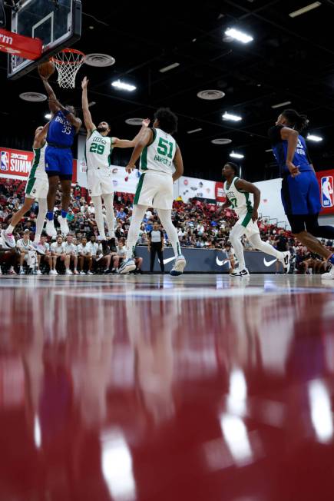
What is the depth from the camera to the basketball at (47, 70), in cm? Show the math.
Edge pixels: (47, 60), (47, 78)
Actual span across the view ≈ 25.8 cm
Apparent span = 78 - 60 = 18 px
Focal length ≈ 460 px
Depth = focal length * actual span / apparent span = 460 * 25.8 / 18 = 659.3 cm
